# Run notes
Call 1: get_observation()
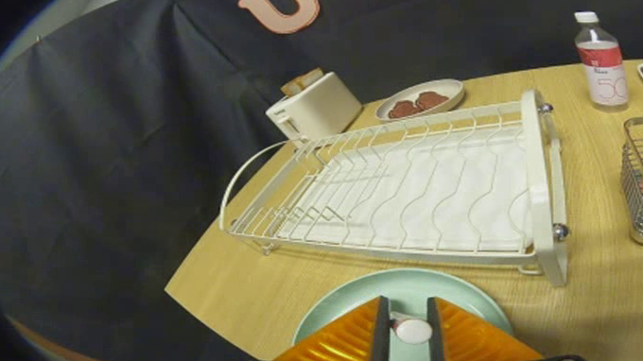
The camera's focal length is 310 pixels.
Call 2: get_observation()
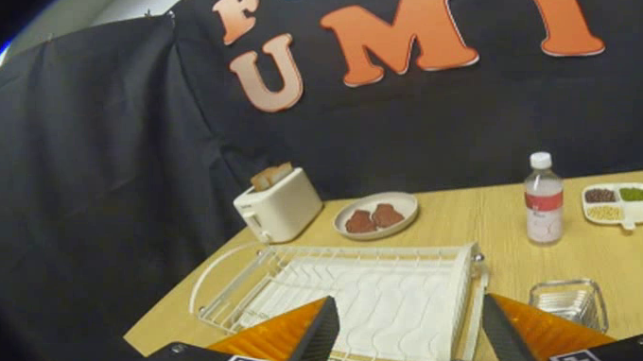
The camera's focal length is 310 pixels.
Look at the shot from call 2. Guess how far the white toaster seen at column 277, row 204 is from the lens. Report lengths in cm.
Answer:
about 74.5 centimetres
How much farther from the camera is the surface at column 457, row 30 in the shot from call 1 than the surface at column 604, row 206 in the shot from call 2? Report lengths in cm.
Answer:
25.5 centimetres
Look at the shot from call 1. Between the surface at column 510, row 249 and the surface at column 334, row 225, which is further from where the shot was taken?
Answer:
the surface at column 334, row 225
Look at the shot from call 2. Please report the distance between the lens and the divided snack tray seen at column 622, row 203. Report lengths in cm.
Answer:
about 35.7 centimetres
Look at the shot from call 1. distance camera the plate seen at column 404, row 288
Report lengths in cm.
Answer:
about 26.1 centimetres
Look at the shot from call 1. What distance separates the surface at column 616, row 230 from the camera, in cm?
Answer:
about 17.4 centimetres
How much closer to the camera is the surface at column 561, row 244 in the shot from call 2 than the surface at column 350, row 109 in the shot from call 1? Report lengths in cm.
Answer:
40.4 centimetres
